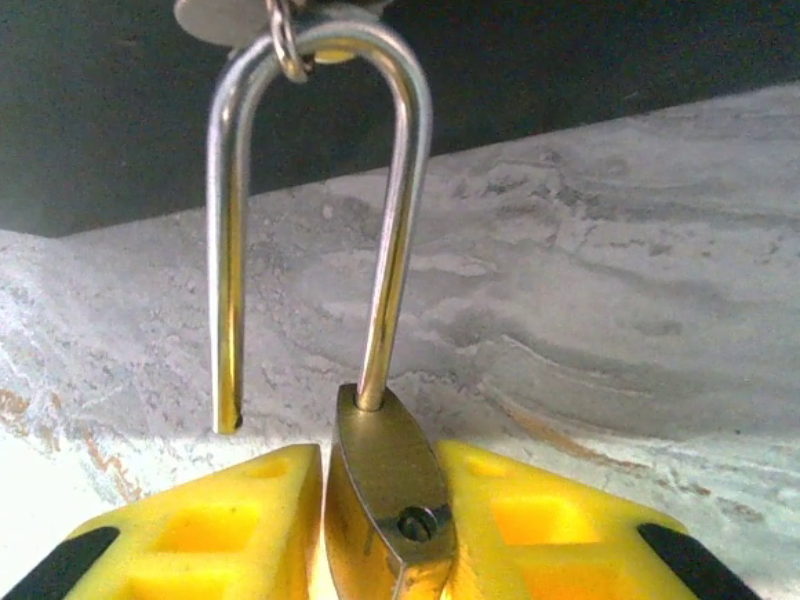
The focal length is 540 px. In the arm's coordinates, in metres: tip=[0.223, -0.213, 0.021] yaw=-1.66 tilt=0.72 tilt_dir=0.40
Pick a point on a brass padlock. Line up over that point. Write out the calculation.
Brass padlock: pixel (391, 534)
Going straight down, the gripper lands at: (373, 473)
Error right in the image ≈ 0.013 m
Error up in the image ≈ -0.002 m
Image right, in the arm's axes = (cos(yaw), sin(yaw)) = (cos(-1.66), sin(-1.66)) = (-0.089, -0.996)
Image up, in the arm's axes = (-sin(yaw), cos(yaw)) = (0.996, -0.089)
Move = error right × image right + error up × image up = 0.013 × (-0.089, -0.996) + (-0.002) × (0.996, -0.089) = (-0.003, -0.013) m
Goal = tip + move = (0.223, -0.213) + (-0.003, -0.013) = (0.220, -0.226) m
Distance to move = √((-0.003)² + (-0.013)²) = 0.013 m
Lined up before the move (within 0.02 m)? 0.013 < 0.02, so yes
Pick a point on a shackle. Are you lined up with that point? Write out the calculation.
Shackle: pixel (341, 28)
Going straight down, the gripper lands at: (373, 473)
Error right in the image ≈ 0.019 m, ignoring height (the point only appears left of the landing spot because of the viewpoint)
Error up in the image ≈ 0.049 m
Image right, in the arm's axes = (cos(yaw), sin(yaw)) = (cos(-1.66), sin(-1.66)) = (-0.089, -0.996)
Image up, in the arm's axes = (-sin(yaw), cos(yaw)) = (0.996, -0.089)
Move = error right × image right + error up × image up = 0.019 × (-0.089, -0.996) + 0.049 × (0.996, -0.089) = (0.047, -0.023) m
Goal = tip + move = (0.223, -0.213) + (0.047, -0.023) = (0.270, -0.236) m
Distance to move = √(0.047² + (-0.023)²) = 0.052 m
Lined up (within 0.02 m)? 0.052 ≥ 0.02, so no
